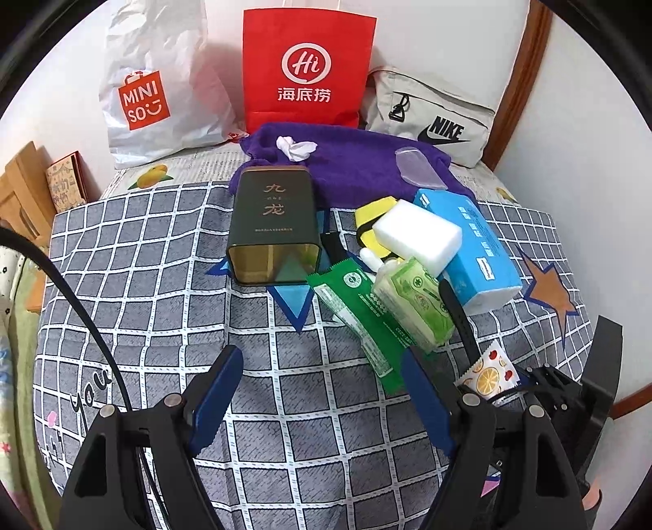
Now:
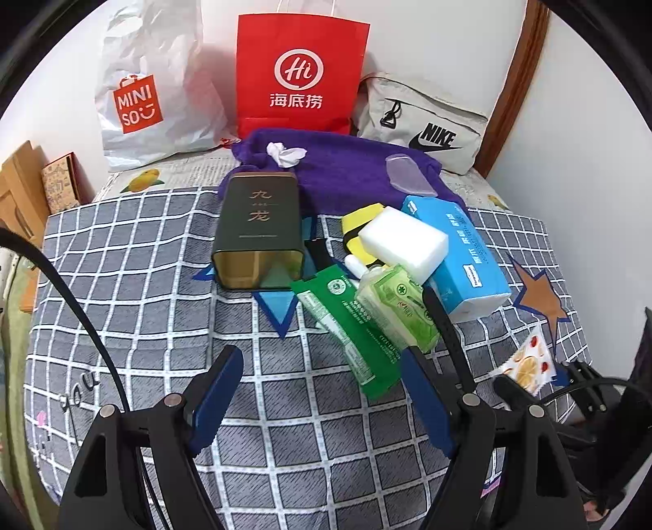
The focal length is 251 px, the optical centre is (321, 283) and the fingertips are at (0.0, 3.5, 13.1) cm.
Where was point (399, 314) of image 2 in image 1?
[416, 307]
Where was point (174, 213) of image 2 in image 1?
[184, 208]
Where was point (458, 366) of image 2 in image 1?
[471, 358]
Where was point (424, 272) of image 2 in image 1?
[438, 265]
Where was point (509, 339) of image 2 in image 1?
[520, 332]
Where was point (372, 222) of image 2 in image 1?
[386, 215]
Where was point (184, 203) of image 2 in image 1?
[194, 198]
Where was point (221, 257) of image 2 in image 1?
[235, 251]
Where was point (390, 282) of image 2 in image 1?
[407, 275]
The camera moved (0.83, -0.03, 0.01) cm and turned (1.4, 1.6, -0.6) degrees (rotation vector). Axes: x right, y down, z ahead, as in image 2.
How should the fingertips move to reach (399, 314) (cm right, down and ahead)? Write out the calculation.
Same point in image 1: (416, 307)
Lens distortion: small
Without the rotation = (416, 307) rotated by (-1.4, -1.6, 0.6) degrees = (408, 314)
Disparity in x = 408 - 399 = 9 px, too small to triangulate
Depth by eye ≈ 18.8 cm
Right of the camera ≈ 6.1 cm
Down from the camera ≈ 2.4 cm
Offset = (right, down, depth) - fingertips = (6.1, 2.4, 18.8) - (0.0, 3.5, 13.1) = (6.1, -1.1, 5.7) cm
Would closing now pinch that exact spot? no
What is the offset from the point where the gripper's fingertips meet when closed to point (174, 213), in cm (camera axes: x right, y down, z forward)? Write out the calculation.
Same point in image 1: (184, 208)
Lens distortion: too large to triangulate
Depth by eye ≈ 27.0 cm
Right of the camera ≈ -18.8 cm
Down from the camera ≈ -8.9 cm
Offset = (right, down, depth) - fingertips = (-18.8, -8.9, 27.0) - (0.0, 3.5, 13.1) = (-18.8, -12.4, 13.9) cm
Would closing now pinch that exact spot? no
